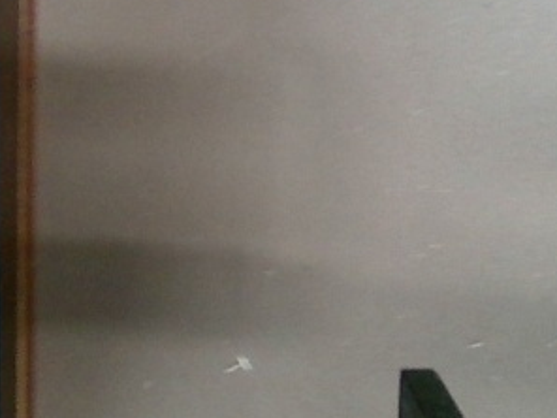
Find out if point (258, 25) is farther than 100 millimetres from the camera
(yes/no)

yes

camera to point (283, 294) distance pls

28.5 centimetres, roughly.

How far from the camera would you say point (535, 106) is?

The depth is 25.9 centimetres.

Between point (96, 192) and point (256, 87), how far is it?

Roughly 7.5 centimetres.

